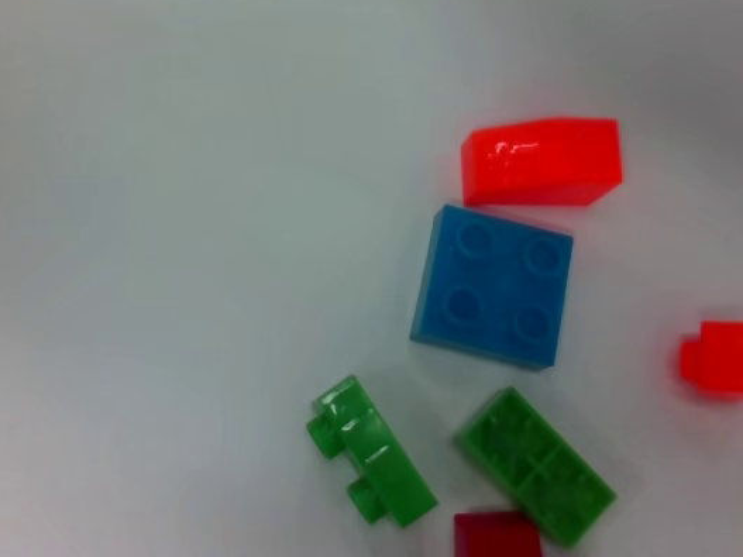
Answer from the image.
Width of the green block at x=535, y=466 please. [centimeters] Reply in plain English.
The true width of the green block at x=535, y=466 is 1.7 cm.

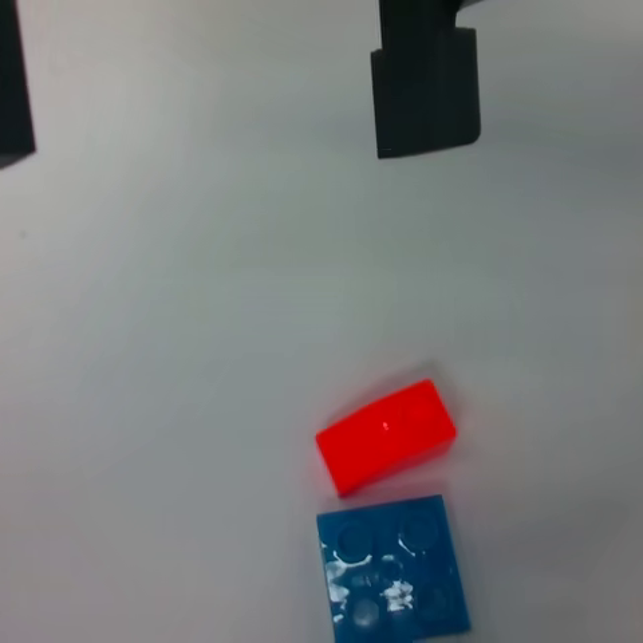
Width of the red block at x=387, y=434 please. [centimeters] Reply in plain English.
The true width of the red block at x=387, y=434 is 1.8 cm.

